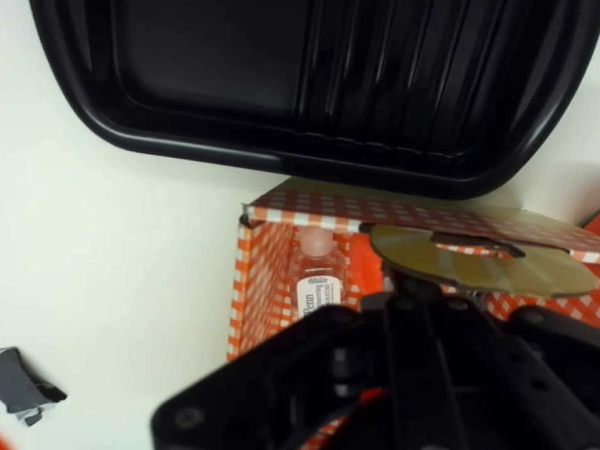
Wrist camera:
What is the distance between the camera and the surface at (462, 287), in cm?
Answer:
13.9 cm
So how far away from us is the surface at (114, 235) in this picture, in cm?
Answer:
31.0 cm
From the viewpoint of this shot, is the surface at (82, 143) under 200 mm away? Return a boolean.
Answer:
false
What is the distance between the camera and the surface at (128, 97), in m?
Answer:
0.259 m
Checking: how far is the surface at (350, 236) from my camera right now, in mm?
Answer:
287 mm
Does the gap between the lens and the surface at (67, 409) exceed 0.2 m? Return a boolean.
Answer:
true
